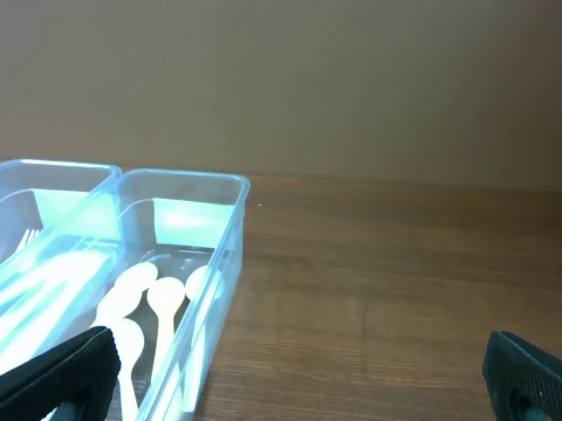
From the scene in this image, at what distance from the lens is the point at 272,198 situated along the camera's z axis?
55.6 centimetres

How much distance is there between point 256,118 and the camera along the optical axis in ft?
1.940

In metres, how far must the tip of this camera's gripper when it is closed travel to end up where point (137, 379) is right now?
0.245

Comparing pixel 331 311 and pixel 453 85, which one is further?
pixel 453 85

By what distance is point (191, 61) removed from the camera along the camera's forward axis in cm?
55.5

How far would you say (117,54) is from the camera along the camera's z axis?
0.561 meters

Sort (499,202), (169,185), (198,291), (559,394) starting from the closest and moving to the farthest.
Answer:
(559,394), (198,291), (169,185), (499,202)

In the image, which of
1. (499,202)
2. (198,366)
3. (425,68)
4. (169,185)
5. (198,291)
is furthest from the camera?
(499,202)

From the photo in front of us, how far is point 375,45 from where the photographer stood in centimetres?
51.8

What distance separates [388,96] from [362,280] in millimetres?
295

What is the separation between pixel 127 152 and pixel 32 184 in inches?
9.37

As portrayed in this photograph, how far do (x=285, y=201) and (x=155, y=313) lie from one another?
25.7 centimetres

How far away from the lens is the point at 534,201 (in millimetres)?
573

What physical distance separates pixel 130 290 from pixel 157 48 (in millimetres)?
359

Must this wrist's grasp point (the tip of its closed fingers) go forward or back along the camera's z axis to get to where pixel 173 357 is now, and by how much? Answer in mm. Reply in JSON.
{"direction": "forward", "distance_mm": 108}

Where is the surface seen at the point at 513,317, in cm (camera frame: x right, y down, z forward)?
(22.7, 10.4, 35.6)

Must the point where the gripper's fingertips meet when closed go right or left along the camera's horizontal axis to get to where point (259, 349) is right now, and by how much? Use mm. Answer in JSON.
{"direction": "left", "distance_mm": 23}

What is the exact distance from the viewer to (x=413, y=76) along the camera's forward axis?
1.756 feet

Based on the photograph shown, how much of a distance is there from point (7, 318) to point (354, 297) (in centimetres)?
31.5

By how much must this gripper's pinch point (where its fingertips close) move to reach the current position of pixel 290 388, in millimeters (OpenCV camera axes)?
(3, 101, 194)

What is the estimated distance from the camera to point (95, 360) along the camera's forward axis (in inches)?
3.44

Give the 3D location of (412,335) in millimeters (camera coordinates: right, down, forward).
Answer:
(119, 112, 335)

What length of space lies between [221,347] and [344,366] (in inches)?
4.06

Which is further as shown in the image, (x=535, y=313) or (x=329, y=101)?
(x=329, y=101)

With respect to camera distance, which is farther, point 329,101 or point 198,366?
point 329,101

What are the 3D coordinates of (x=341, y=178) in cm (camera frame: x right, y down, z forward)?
(10.1, -5.3, 62.5)

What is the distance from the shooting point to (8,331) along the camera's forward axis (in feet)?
1.088
